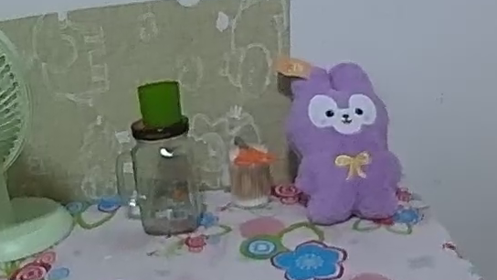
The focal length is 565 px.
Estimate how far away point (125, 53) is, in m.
0.78
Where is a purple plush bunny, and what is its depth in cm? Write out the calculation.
Pixel: (345, 146)
Endpoints: (295, 154), (387, 137)
Span in pixels = sqrt((387 - 295)^2 + (154 - 137)^2) = 94 px
Physical span: about 12.4 cm
Distance = focal length * physical span / span in pixels = 565 * 12.4 / 94 = 74.5 cm
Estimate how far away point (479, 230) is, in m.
0.89
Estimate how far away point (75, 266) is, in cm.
65.3
